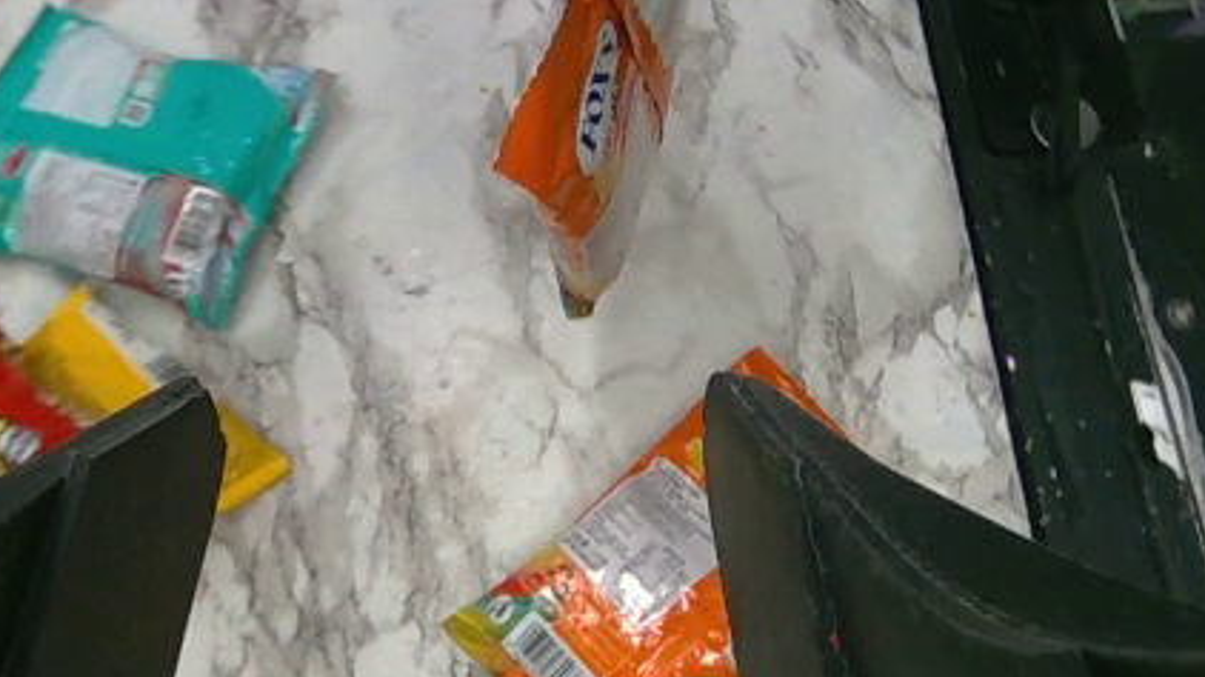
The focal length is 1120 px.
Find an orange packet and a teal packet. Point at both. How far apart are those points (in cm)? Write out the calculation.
Orange packet: pixel (606, 632), depth ≈ 40.6 cm
Teal packet: pixel (112, 161), depth ≈ 50.8 cm
Offset in the image plane ≈ 28.1 cm
Depth offset = 50.8 - 40.6 = 10.2 cm
Distance = sqrt(offset in the image plane^2 + depth offset^2) = sqrt(28.1^2 + 10.2^2) = 29.9 cm
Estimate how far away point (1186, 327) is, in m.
0.469
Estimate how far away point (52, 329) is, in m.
0.487
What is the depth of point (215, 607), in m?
0.463
